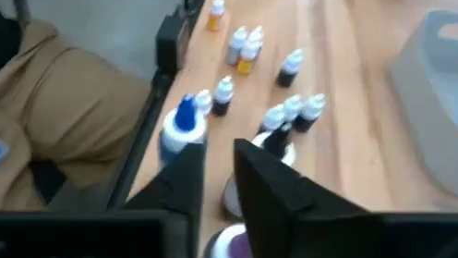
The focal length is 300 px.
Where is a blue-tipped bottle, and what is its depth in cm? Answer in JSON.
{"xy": [183, 132], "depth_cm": 18.7}
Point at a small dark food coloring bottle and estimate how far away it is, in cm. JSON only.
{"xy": [314, 105], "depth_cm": 28.5}
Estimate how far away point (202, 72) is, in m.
0.357
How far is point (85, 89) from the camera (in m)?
0.553
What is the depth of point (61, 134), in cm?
53.1
